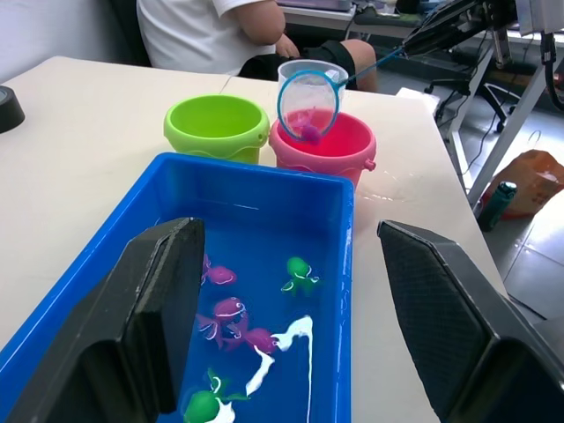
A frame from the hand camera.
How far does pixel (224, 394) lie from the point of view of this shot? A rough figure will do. As far as I can tell, pixel (224, 394) is 240 millimetres from the camera.
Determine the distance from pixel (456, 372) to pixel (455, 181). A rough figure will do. The Euclidean distance from pixel (456, 372) to pixel (455, 181) measures 498 millimetres.
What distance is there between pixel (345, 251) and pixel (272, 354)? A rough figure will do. Straight-line distance, pixel (345, 251) to pixel (272, 354): 97 millimetres.
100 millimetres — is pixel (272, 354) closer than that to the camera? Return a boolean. false
